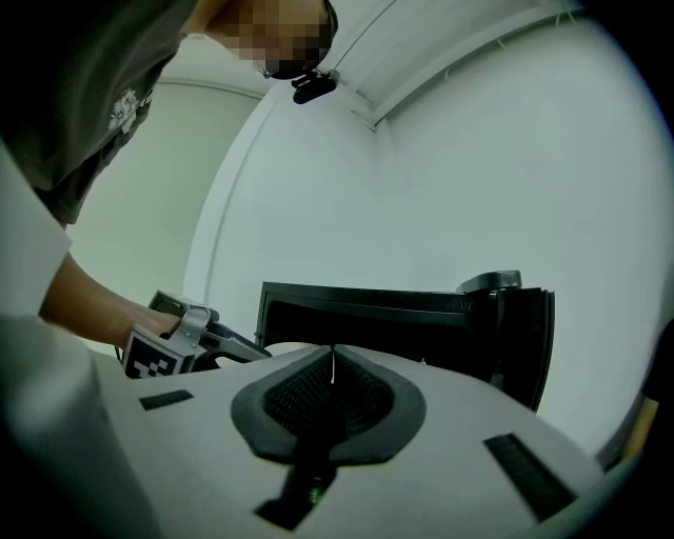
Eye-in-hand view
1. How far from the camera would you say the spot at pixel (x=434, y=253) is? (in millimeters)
806 millimeters
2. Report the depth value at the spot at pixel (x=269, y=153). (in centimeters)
74.3 centimeters
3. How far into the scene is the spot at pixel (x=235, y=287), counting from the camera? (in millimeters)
621 millimeters
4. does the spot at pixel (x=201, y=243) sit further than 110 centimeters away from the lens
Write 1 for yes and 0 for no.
0
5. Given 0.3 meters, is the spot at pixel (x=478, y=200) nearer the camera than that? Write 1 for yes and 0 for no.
0
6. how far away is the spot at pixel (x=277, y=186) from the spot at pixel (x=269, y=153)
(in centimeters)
23.4 centimeters
